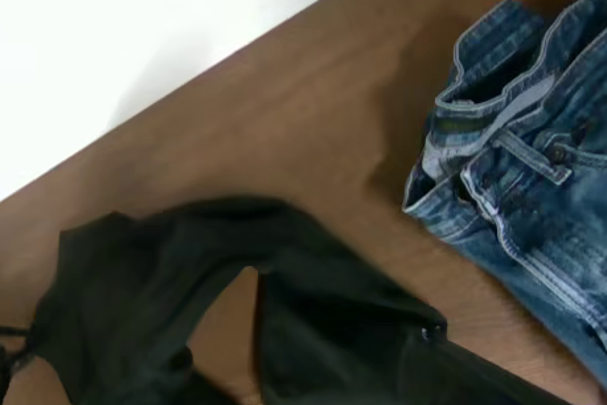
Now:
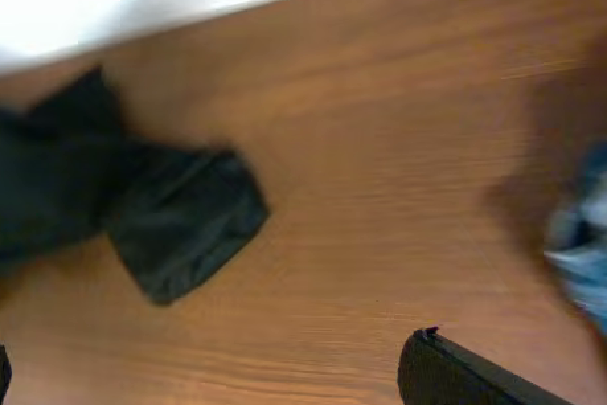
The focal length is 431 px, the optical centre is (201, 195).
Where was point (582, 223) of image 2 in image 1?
[423, 179]
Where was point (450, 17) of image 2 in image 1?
[302, 63]
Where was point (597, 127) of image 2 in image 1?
[425, 108]
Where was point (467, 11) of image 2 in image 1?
[312, 55]
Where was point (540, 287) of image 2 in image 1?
[427, 242]
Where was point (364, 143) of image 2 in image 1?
[269, 175]
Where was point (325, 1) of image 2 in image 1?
[213, 79]
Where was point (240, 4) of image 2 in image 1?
[152, 101]
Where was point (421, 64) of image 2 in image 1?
[292, 102]
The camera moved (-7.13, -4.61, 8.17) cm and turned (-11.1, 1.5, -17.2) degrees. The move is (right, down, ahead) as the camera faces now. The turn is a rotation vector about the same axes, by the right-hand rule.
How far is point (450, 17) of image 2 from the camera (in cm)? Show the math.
Match in image 1: (302, 63)
Lens distortion: small
With the camera's turn undone = (302, 63) rotated by (11.1, -1.5, 17.2) degrees = (347, 5)
Shift in x = 347 − 450 = -103 px
Pixels from centre = 347 − 201 = 146 px
Depth = (focal length × move right − pixels from centre × move ahead) / shift = (431 × (-7.13) − 146 × 8.17) / (-103) = (-3073.03 − 1192.82) / (-103) = -4265.85 / (-103) = 41.4 cm
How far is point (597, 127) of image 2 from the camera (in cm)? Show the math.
Match in image 1: (425, 108)
Lens distortion: small
With the camera's turn undone = (425, 108) rotated by (11.1, -1.5, 17.2) degrees = (449, 92)
Shift in x = 449 − 597 = -148 px
Pixels from centre = 449 − 201 = 248 px
Depth = (focal length × move right − pixels from centre × move ahead) / shift = (431 × (-7.13) − 248 × 8.17) / (-148) = (-3073.03 − 2026.16) / (-148) = -5099.19 / (-148) = 34.5 cm
